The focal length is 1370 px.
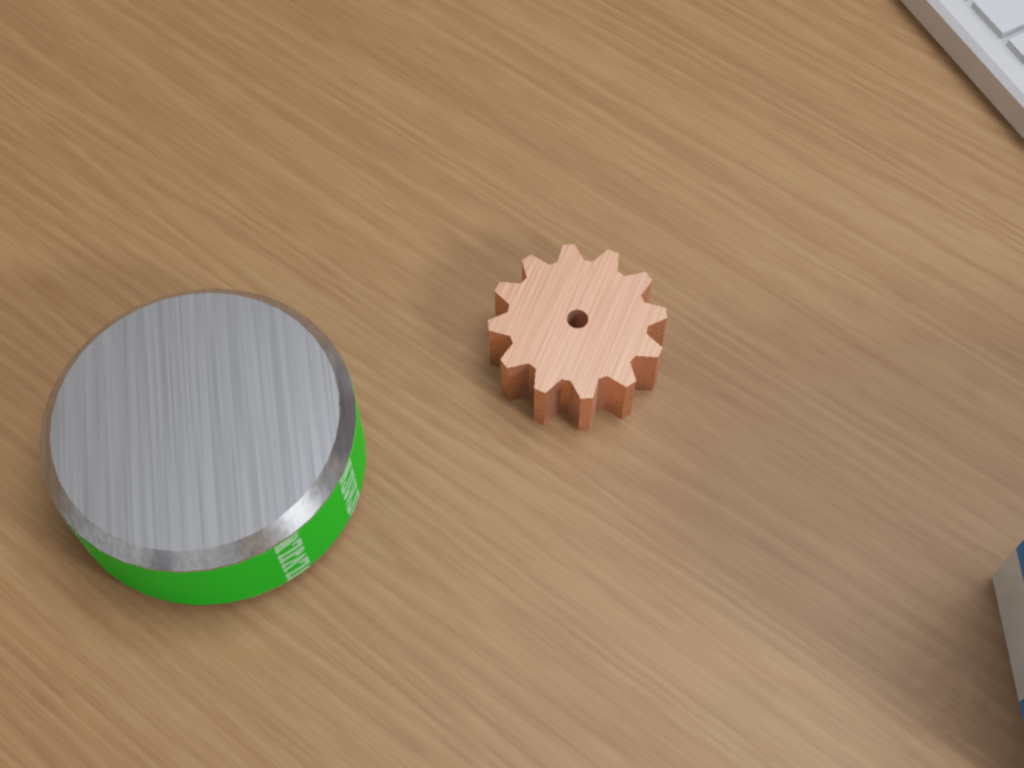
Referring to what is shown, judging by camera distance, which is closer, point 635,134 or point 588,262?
point 588,262

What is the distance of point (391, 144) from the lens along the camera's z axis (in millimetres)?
451

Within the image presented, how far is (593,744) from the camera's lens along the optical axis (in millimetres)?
358

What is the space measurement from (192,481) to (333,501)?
37 mm

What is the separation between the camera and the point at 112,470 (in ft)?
1.172

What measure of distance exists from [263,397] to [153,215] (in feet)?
0.338

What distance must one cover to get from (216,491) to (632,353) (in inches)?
4.80

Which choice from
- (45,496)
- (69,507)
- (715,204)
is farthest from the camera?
(715,204)

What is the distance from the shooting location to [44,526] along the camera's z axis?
38.8 cm

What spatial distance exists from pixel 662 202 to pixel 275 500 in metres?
0.165

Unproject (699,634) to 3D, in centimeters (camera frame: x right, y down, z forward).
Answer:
(5.1, 6.8, 37.2)

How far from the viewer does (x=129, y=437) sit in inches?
14.24

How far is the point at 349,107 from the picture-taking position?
18.03 inches

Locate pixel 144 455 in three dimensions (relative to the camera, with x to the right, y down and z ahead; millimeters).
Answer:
(-97, 19, 359)

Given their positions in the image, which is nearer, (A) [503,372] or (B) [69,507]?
(B) [69,507]

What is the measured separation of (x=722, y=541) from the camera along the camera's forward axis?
0.385 metres

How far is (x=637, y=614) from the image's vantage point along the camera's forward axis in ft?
1.229
